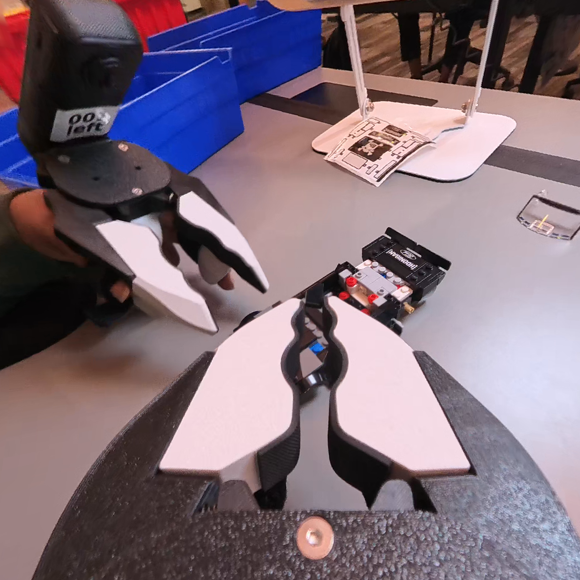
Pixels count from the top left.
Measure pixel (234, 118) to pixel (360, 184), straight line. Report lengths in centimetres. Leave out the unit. 26.1
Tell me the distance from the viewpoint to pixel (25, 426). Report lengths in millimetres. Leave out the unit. 239
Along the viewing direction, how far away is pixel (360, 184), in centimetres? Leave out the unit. 36.9
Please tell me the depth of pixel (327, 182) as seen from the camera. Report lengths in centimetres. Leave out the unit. 38.8
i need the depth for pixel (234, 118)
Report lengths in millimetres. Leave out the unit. 517
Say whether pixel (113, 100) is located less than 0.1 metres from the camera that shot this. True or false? false
